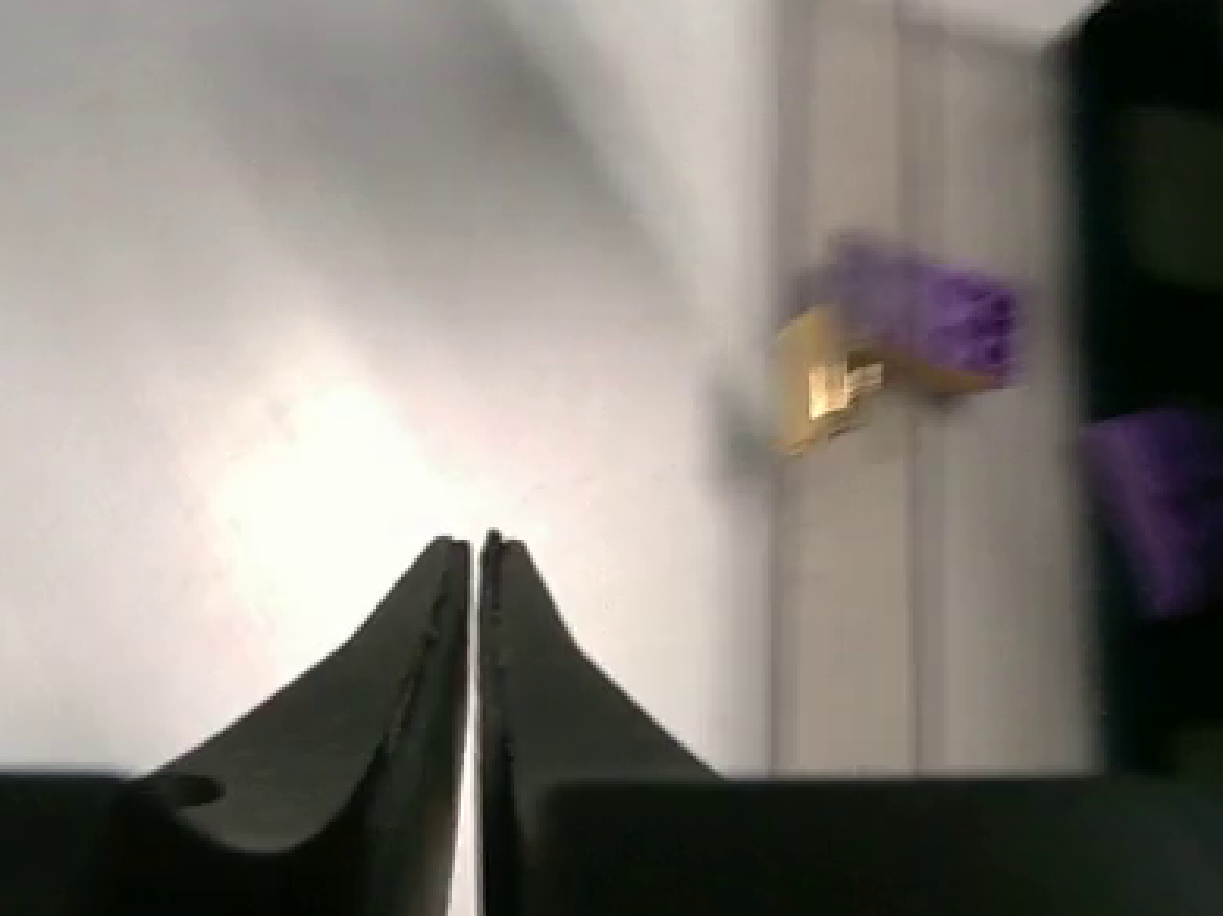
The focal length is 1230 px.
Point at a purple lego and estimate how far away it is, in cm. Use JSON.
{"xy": [1193, 525], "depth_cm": 36.5}
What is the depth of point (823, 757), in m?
0.34
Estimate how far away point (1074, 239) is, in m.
0.41
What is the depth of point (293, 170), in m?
0.35
